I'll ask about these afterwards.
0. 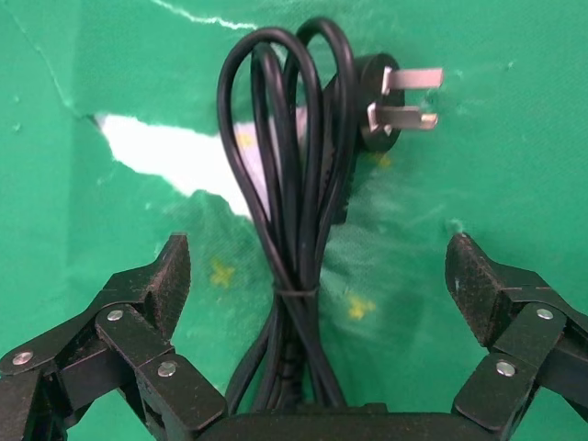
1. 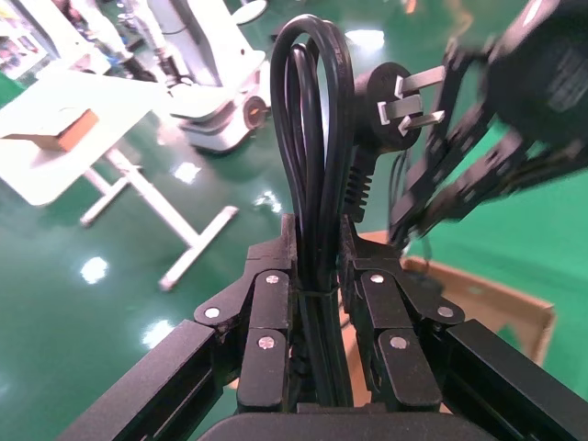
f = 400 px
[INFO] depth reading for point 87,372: 1.423 m
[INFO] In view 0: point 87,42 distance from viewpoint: 0.200 m
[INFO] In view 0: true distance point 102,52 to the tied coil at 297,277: 0.148 m
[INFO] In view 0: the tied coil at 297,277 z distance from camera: 0.161 m
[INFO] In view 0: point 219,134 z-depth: 0.177 m
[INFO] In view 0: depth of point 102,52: 0.199 m
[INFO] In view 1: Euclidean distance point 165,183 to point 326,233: 1.989 m
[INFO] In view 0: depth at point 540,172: 0.165 m
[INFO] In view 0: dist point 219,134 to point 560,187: 0.145 m
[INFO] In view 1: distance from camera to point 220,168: 1.960 m
